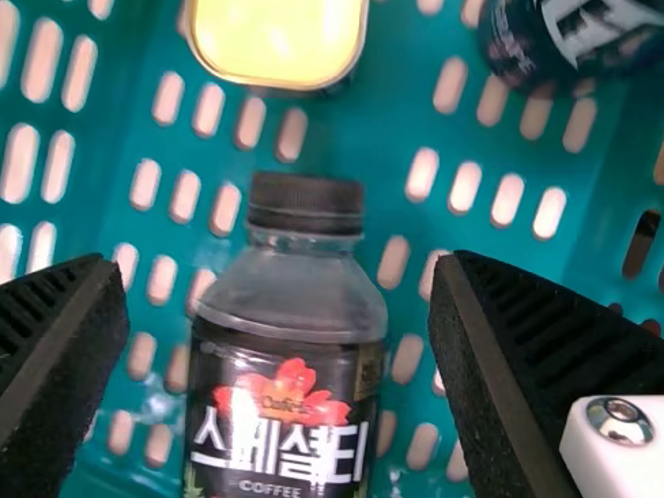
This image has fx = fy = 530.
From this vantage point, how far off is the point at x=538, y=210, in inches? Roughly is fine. Estimated at 9 in.
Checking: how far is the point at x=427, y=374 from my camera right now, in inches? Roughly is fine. I'd estimate 9 in.
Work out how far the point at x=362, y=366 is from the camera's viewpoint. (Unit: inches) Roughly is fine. 6 in.
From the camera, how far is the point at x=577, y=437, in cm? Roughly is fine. It's 7 cm away.
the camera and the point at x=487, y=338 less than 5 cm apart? No.
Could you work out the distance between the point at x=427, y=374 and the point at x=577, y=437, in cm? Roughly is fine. Looks like 16 cm.
